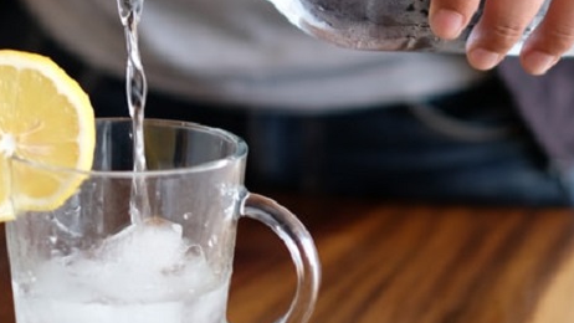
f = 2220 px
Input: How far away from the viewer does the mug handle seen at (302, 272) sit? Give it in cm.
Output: 76.5
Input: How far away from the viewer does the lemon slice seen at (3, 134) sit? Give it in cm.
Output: 77.6
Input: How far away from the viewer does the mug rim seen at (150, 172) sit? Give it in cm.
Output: 72.9
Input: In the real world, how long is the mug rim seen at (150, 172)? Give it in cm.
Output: 8.0
